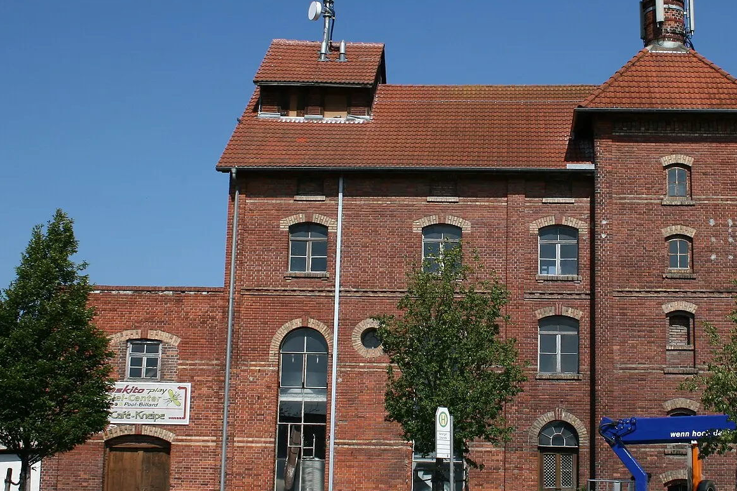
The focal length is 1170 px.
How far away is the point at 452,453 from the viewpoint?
2558 cm

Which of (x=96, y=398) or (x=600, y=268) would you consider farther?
(x=600, y=268)

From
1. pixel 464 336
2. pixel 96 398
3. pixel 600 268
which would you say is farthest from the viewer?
pixel 600 268

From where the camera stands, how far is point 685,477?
98.2ft

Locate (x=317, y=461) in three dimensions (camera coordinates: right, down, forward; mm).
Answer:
(-1369, 5847, 32158)

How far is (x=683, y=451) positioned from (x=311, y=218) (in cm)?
1202

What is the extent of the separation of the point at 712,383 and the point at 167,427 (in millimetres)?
15441

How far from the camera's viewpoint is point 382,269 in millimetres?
32850

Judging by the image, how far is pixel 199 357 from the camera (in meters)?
33.0

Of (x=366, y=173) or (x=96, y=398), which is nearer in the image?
(x=96, y=398)

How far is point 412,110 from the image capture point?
1401 inches

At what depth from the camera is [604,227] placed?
1247 inches

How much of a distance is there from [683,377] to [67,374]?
693 inches

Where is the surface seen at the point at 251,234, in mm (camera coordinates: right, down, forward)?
(-3291, -310, 33547)

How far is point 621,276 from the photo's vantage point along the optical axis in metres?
31.4

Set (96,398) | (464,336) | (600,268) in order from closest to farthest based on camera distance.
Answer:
(96,398) < (464,336) < (600,268)

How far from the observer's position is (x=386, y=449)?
3185 centimetres

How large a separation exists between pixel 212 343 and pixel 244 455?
126 inches

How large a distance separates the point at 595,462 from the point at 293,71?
14.5 m

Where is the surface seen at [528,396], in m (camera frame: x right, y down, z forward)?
(4.33, 4.10, 31.69)

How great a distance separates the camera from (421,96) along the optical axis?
36437 mm

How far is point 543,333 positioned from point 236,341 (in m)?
8.48

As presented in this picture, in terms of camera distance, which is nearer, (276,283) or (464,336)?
(464,336)
